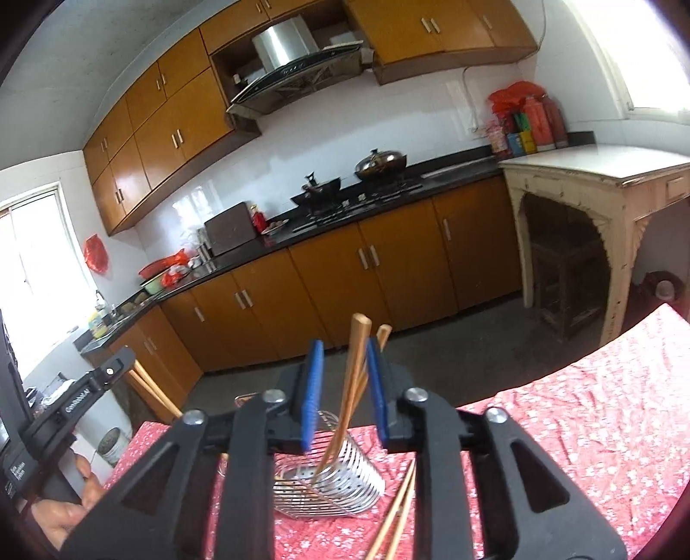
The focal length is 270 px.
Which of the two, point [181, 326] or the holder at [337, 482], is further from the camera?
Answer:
Point [181, 326]
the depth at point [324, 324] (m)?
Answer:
1.49 metres
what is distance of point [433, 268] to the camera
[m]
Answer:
1.29 metres
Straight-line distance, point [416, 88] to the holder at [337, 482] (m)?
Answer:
1.94 metres
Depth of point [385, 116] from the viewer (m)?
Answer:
1.48 metres
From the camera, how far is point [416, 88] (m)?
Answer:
1.37 metres
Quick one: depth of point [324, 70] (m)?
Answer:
1.15 metres
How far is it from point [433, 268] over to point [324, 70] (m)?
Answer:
1.27 metres
